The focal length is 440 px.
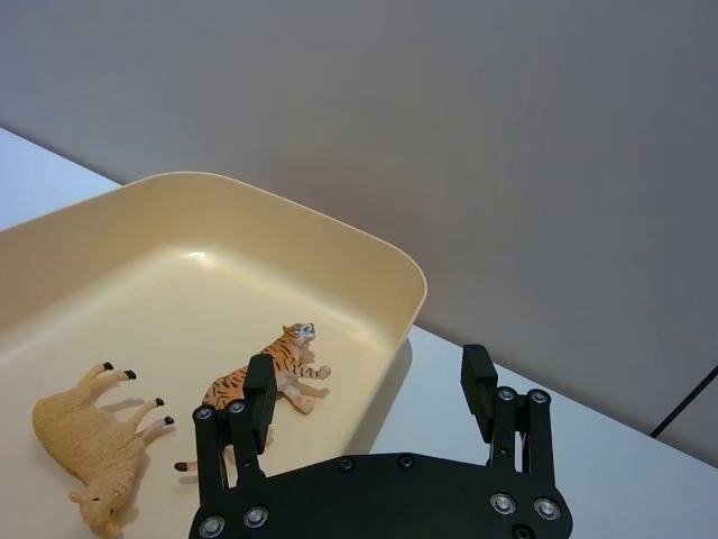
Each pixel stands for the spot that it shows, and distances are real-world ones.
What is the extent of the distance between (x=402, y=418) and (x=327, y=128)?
228 millimetres

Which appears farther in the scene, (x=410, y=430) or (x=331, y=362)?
(x=331, y=362)

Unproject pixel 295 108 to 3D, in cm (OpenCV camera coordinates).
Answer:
(-5.3, -12.9, 35.3)

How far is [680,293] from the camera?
30.5 cm

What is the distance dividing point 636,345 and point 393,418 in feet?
0.642

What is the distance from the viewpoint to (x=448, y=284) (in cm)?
37.4

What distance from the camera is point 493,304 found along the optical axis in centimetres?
36.7

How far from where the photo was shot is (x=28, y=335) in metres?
0.298

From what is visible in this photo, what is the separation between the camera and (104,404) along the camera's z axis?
27.7cm

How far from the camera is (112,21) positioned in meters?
0.384

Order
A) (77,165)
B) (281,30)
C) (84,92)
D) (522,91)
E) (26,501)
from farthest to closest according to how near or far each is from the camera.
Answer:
(77,165) → (84,92) → (281,30) → (522,91) → (26,501)

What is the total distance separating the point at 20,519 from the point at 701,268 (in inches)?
16.83

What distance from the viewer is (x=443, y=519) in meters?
0.098

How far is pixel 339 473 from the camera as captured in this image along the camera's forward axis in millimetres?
111

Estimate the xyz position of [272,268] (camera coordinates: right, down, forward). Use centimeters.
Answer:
(-7.9, 0.0, 38.9)

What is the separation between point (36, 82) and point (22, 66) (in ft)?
0.060

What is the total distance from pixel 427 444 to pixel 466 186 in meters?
0.186

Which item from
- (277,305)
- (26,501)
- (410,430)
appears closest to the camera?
(26,501)

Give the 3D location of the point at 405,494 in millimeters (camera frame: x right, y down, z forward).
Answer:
(10, 54, 104)

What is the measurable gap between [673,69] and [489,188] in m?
0.124

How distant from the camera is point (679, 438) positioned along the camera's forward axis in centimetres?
35.6

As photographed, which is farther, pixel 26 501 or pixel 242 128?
pixel 242 128

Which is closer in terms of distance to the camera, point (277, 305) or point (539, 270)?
point (539, 270)
